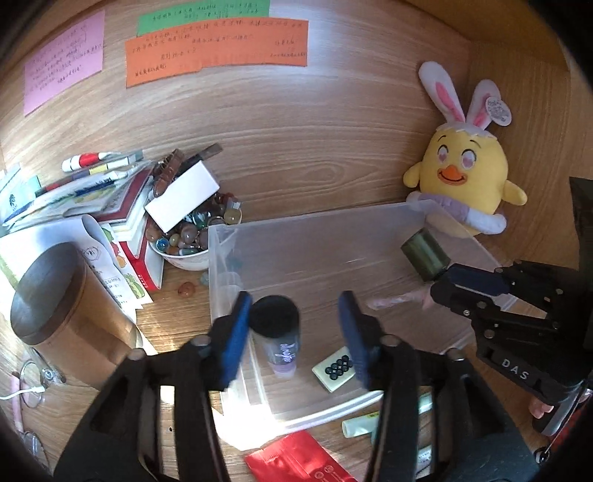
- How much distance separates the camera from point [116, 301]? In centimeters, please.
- approximately 16.8 centimeters
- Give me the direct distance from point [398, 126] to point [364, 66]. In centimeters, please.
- approximately 11.3 centimeters
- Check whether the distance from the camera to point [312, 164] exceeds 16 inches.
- nope
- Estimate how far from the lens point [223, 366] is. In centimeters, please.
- approximately 7.1 centimeters
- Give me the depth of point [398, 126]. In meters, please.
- approximately 0.300 meters
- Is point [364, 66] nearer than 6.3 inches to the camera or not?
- nope
